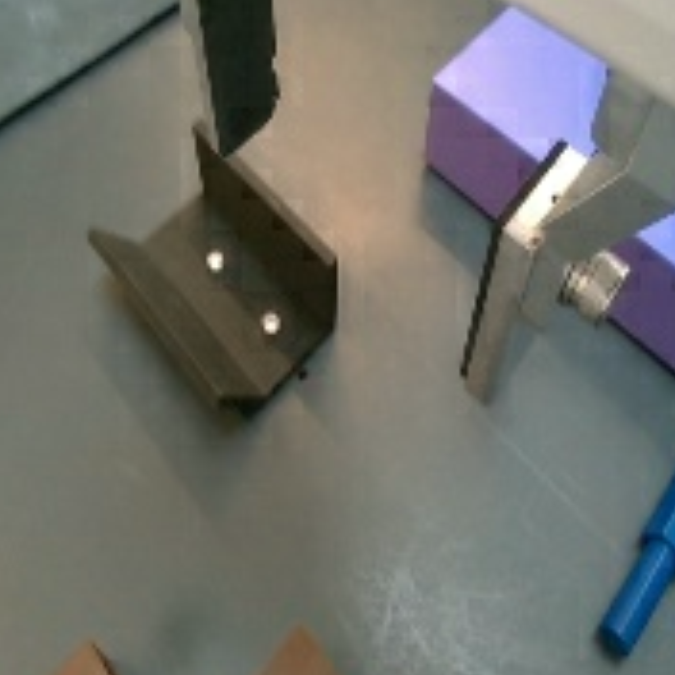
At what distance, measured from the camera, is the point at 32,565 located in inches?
11.61

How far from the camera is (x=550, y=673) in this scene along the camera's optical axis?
0.914ft

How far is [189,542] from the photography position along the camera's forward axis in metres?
0.302

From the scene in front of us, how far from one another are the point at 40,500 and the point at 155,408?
0.069 m

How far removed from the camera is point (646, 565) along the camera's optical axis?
0.286 m

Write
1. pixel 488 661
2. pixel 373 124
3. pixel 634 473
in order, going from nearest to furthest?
pixel 488 661 → pixel 634 473 → pixel 373 124

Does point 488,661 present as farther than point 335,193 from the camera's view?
No

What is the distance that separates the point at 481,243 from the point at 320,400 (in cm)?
13.7

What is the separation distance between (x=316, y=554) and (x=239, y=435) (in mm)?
67

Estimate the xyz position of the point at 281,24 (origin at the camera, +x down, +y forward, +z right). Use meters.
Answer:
(-0.192, 0.491, -0.046)

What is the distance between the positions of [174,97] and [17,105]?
0.114 metres

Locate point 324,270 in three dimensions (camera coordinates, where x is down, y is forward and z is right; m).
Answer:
(-0.027, 0.327, -0.007)

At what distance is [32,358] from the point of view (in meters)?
0.348

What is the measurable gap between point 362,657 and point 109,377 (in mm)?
185

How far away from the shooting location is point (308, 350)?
0.349 metres

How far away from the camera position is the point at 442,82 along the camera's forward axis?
0.378 metres

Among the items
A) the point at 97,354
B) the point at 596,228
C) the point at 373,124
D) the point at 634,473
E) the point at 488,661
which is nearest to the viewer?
the point at 596,228

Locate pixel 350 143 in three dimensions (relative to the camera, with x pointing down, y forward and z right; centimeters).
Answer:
(-10.4, 43.2, 0.9)

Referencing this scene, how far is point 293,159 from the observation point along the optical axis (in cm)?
42.4

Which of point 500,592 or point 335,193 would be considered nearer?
point 500,592

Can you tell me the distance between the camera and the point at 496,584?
296mm

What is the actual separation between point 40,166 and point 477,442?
1.077 ft

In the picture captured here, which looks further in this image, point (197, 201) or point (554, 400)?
point (197, 201)
